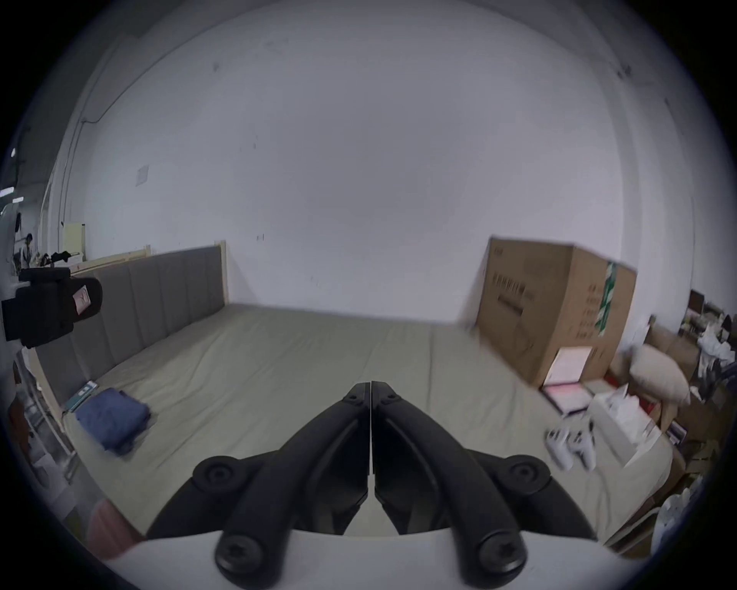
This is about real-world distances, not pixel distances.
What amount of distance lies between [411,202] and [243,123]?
3.714 ft

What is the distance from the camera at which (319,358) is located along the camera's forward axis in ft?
2.365

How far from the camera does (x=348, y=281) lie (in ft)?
3.748

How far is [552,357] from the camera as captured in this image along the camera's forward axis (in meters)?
0.548

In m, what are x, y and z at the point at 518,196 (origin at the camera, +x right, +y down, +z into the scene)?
(0.846, -0.560, 0.958)

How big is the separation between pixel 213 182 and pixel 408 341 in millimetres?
1439

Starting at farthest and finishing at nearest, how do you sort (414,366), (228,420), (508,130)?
(508,130) > (414,366) > (228,420)

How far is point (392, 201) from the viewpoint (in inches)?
40.26

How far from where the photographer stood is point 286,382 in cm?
57.6

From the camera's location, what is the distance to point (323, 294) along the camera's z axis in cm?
116.5

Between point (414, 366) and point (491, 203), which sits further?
point (491, 203)

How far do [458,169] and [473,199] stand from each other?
7.13 inches

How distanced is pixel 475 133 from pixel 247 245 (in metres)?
1.425

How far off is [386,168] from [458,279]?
0.693 meters

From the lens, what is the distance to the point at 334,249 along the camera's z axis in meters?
1.100

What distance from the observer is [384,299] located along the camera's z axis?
115.9 centimetres

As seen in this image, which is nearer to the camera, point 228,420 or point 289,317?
point 228,420

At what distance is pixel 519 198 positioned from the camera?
96.0 centimetres

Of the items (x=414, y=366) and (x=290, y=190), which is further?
(x=290, y=190)

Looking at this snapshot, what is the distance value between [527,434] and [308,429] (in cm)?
62.8

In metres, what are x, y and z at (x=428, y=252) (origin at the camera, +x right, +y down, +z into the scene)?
(0.312, -0.219, 1.084)

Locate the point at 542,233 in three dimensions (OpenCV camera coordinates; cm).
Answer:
(105.0, -37.3, 100.3)

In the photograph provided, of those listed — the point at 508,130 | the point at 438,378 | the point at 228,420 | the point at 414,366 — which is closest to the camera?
the point at 228,420
